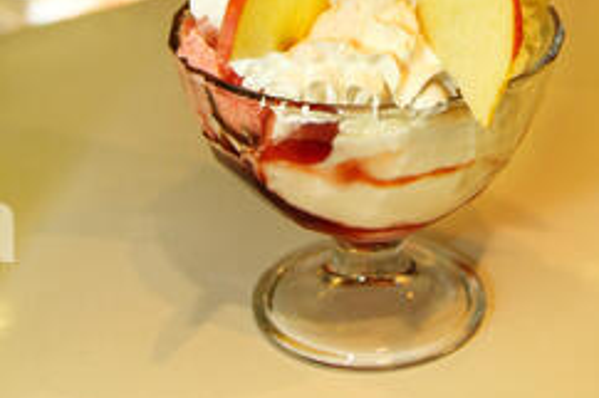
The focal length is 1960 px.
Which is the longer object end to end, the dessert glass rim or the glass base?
The dessert glass rim.
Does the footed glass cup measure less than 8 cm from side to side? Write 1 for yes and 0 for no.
0
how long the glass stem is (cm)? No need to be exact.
3 cm.
